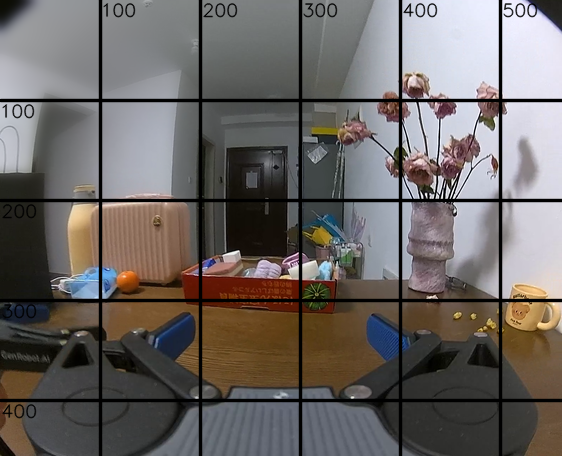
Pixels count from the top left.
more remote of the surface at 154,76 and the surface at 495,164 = surface at 154,76
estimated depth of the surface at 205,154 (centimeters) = 421
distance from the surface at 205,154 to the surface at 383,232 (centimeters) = 346
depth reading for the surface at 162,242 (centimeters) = 64
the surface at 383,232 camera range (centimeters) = 166
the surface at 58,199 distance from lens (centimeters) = 283
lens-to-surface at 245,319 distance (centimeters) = 46
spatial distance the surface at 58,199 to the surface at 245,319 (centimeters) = 404
